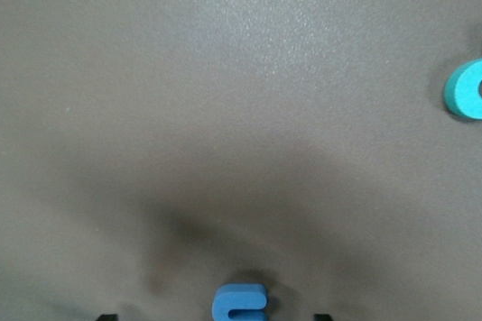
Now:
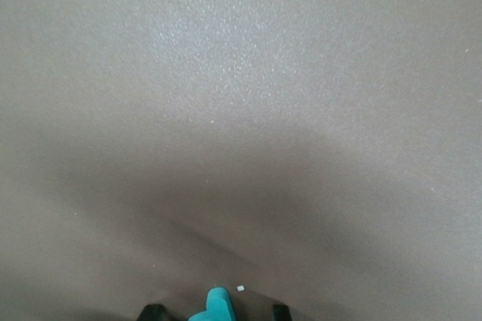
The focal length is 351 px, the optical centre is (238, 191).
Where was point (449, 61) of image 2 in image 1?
out of view
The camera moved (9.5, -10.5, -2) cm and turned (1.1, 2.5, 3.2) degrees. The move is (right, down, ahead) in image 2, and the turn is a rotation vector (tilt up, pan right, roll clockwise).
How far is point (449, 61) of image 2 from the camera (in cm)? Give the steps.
Same point in image 1: out of view, so can't triangulate
Estimated depth ≈ 13.2 cm
